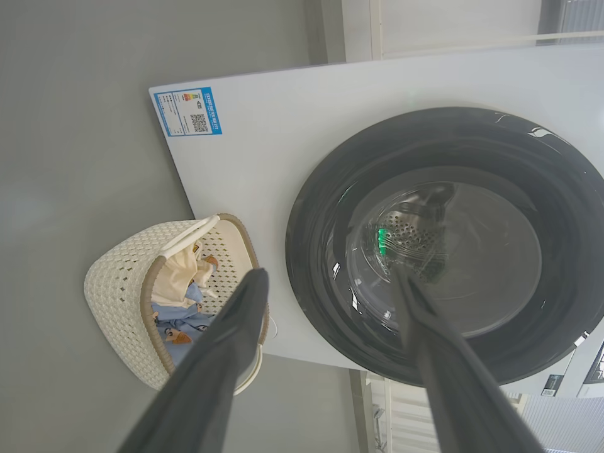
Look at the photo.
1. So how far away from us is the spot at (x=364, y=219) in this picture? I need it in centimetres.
48.4
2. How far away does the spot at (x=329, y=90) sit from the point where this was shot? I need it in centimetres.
39.4
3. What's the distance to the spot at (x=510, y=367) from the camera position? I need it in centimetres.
46.7
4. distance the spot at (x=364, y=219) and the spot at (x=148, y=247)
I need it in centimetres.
30.8
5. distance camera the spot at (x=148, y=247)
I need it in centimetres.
44.3
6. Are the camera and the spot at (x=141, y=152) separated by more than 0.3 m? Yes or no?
Yes
